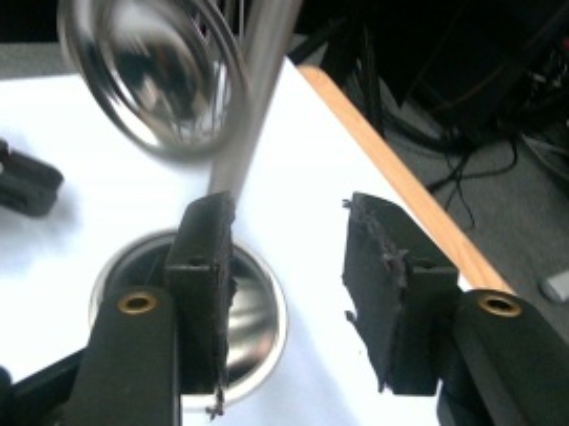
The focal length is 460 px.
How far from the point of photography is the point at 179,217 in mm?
392

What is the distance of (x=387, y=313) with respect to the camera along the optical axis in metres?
0.083

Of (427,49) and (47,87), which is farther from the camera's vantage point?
(427,49)

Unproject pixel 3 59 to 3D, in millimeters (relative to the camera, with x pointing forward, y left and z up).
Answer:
(1153, 752, 411)

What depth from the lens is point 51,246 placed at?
33.9cm

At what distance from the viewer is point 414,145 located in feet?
5.450

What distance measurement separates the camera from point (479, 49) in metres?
1.478

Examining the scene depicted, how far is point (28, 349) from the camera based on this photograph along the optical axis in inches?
11.39

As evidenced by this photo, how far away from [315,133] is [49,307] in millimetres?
328

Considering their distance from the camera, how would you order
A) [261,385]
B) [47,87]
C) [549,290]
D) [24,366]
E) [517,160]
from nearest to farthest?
[24,366] < [261,385] < [47,87] < [549,290] < [517,160]

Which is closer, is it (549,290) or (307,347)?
(307,347)

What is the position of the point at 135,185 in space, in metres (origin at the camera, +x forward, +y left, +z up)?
(0.399, 0.134, 0.025)

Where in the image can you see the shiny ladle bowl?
[148, 59]

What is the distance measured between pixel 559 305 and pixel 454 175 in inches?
19.88

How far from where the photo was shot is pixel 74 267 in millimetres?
335

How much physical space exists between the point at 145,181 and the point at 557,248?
149.3cm

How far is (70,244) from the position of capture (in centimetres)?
34.6

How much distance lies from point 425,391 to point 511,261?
1494 mm
